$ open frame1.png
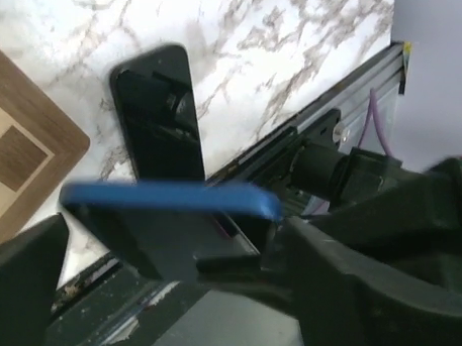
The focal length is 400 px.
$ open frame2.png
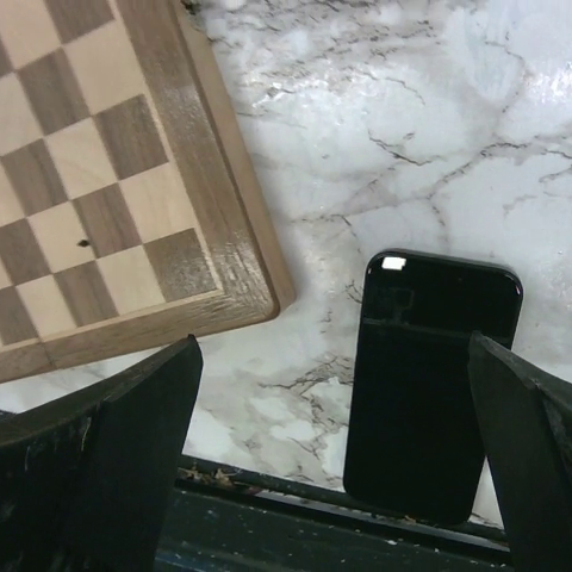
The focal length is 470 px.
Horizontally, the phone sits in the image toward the right.
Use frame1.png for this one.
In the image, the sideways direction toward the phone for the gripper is left.
